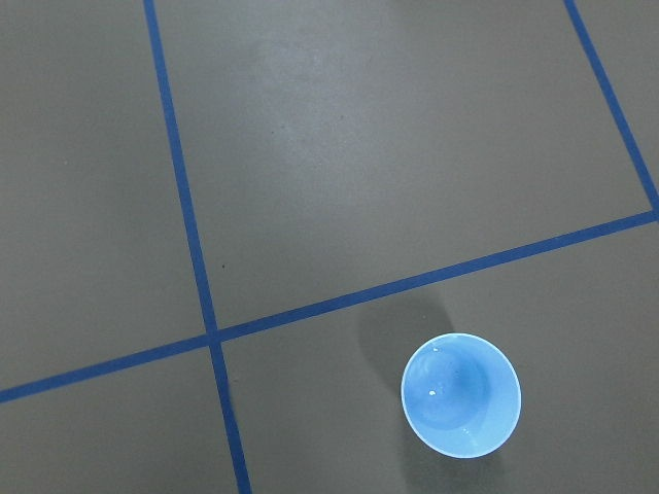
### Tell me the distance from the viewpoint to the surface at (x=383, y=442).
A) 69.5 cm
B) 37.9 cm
B) 37.9 cm

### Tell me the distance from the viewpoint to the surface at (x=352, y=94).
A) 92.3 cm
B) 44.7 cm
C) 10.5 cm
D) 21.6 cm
B) 44.7 cm

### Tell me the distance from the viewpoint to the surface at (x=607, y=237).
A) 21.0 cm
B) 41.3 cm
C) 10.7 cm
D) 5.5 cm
B) 41.3 cm

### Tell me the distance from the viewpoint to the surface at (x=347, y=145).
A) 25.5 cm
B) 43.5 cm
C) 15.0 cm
B) 43.5 cm

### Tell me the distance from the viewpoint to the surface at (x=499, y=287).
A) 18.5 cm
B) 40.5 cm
B) 40.5 cm

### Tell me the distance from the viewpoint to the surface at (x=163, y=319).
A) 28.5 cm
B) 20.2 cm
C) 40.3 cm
C) 40.3 cm

